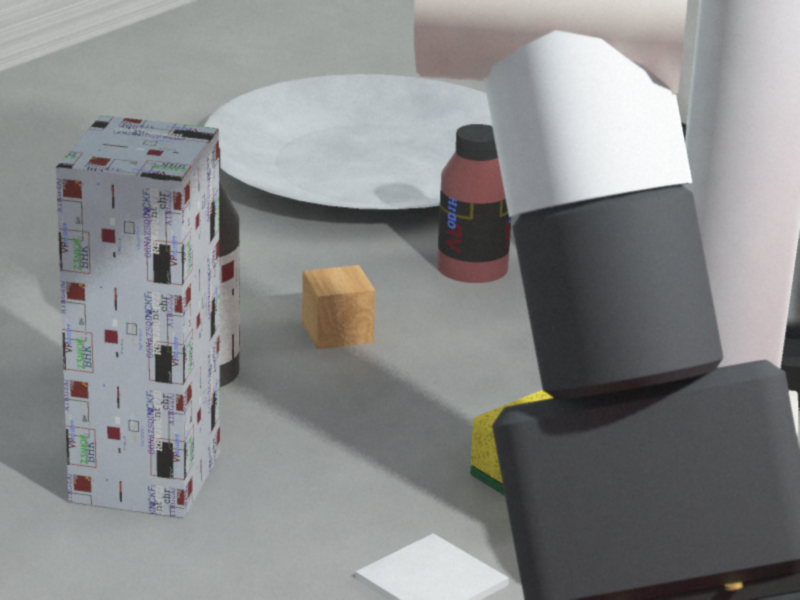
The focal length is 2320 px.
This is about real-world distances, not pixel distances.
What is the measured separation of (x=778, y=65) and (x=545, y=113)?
12.95 inches

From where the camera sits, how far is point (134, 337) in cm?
119.9

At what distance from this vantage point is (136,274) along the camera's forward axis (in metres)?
1.182

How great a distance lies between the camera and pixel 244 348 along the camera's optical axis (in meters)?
1.417

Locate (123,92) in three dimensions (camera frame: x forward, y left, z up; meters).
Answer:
(1.783, 0.212, 0.159)

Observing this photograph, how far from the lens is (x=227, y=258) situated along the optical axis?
1339 mm

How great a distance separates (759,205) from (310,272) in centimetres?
47.4

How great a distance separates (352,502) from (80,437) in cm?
15.1

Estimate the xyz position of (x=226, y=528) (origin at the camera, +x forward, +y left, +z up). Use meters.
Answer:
(1.236, 0.092, -0.122)

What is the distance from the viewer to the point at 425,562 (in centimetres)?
120.4

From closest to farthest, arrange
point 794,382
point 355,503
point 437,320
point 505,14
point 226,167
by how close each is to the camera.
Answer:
point 505,14
point 355,503
point 794,382
point 437,320
point 226,167

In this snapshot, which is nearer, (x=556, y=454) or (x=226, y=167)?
(x=556, y=454)

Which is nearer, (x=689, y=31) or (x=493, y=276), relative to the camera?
(x=493, y=276)

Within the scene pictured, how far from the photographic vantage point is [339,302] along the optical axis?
4.624 ft

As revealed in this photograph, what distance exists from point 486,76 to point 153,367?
1.823 ft

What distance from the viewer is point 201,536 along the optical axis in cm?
122.8

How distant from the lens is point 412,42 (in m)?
1.901

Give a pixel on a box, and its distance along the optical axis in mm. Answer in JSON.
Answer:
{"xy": [140, 313], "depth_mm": 1192}

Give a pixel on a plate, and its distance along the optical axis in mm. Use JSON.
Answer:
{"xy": [348, 138], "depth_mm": 1706}
